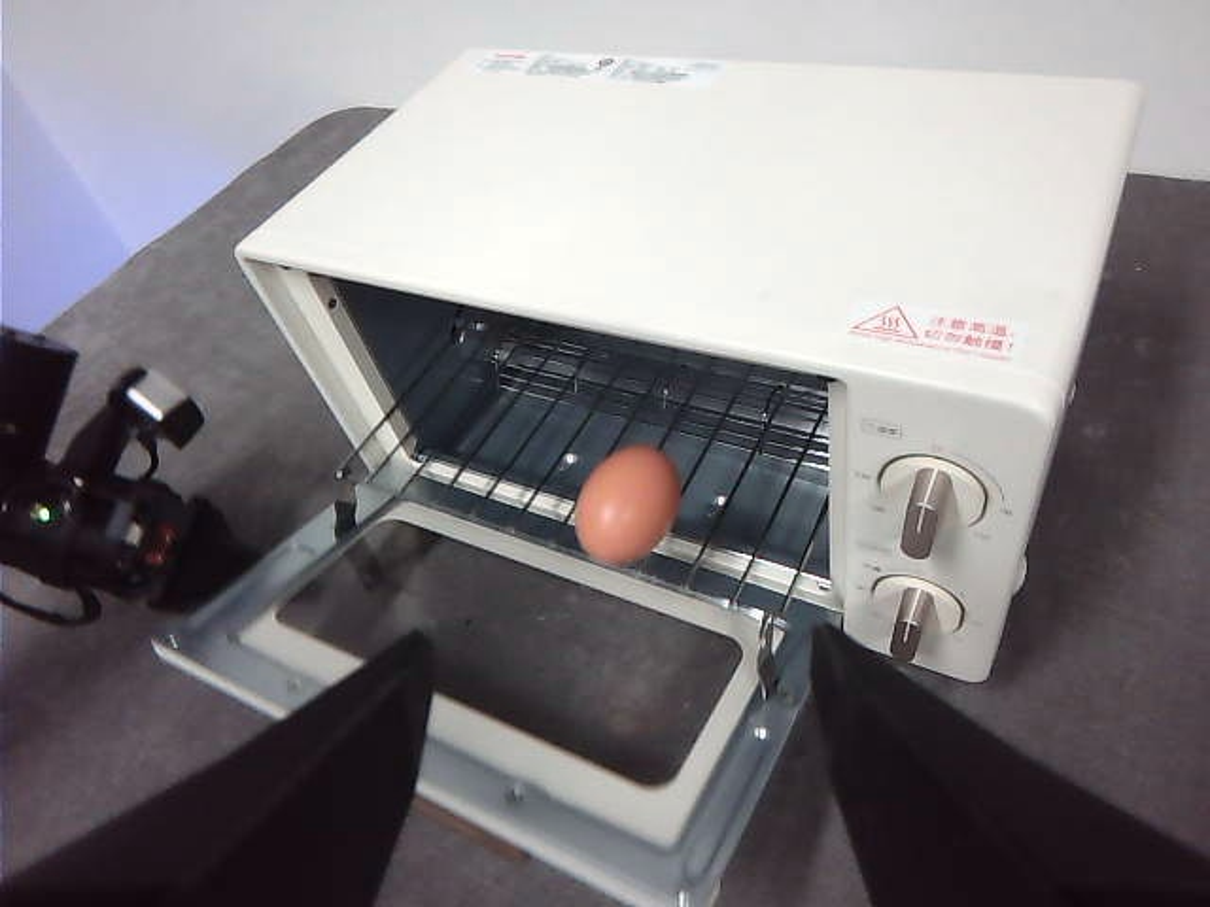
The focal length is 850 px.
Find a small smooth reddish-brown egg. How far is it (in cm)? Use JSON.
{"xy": [628, 501], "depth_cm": 37.8}
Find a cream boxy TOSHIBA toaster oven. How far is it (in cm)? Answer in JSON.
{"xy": [808, 282], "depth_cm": 31.0}
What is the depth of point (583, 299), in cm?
32.7
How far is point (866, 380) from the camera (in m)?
0.278
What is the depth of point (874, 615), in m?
0.376
